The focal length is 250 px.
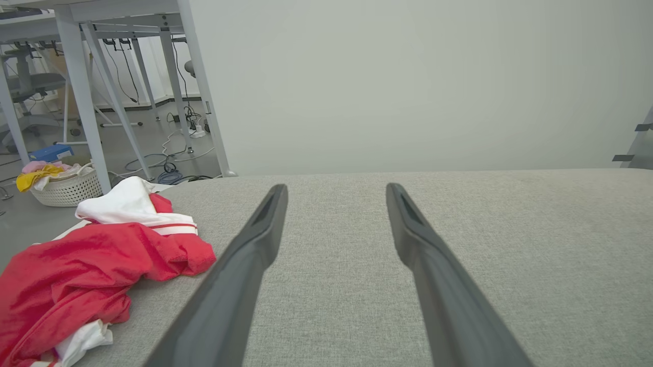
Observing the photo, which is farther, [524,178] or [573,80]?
[573,80]

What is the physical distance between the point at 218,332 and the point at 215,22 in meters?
0.687

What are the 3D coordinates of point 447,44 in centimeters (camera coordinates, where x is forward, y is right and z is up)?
(55.7, 27.8, 30.1)

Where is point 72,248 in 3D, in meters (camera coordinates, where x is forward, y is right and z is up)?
(0.245, -0.263, -0.075)

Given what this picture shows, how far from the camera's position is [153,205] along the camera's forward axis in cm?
34.5

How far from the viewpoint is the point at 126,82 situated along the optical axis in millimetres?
2186

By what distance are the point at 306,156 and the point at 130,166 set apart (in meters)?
1.247

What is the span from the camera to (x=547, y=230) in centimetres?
30.4

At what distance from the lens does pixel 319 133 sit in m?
0.687

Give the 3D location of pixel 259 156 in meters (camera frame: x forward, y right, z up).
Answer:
(0.737, -0.196, 0.057)

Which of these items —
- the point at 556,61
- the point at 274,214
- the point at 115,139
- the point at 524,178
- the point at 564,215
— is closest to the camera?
the point at 274,214

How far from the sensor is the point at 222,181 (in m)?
0.485

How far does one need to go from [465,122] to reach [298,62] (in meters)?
0.455

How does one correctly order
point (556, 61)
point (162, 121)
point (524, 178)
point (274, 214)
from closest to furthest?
point (274, 214) < point (524, 178) < point (556, 61) < point (162, 121)

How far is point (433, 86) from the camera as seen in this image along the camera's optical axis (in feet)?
1.993

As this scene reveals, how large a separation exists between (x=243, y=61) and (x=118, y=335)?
1.903 feet

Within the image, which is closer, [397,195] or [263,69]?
[397,195]

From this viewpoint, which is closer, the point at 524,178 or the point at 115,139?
the point at 524,178

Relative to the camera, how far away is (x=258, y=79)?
627 mm

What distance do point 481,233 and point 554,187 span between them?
0.220 m

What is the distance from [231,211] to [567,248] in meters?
0.435

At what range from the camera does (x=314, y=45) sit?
578 mm

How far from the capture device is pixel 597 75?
565 millimetres
